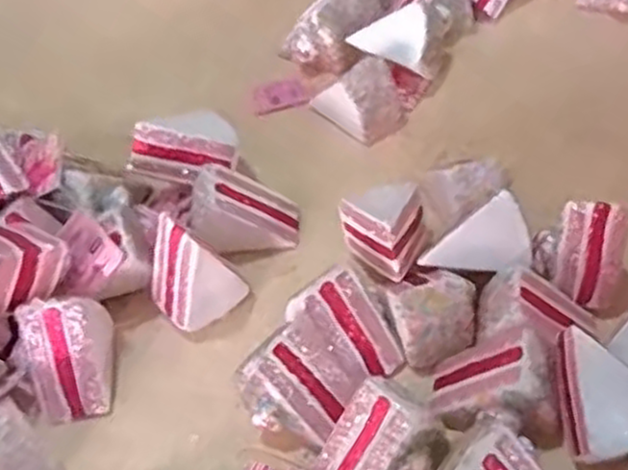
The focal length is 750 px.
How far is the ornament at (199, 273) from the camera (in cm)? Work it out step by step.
Opposite edges: (159, 214), (242, 301)
Actual size ≈ 9.6 cm
Size in pixels = √((242 - 159)² + (301 - 214)²) = 120 px
Depth = focal length · actual size / size in pixels = 750 · 9.6 / 120 = 60.0 cm
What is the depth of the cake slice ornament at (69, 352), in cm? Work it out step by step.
Opposite edges: (62, 298), (62, 423)
Actual size ≈ 9.4 cm
Size in pixels = 423 - 298 = 125 px
Depth = focal length · actual size / size in pixels = 750 · 9.4 / 125 = 56.4 cm
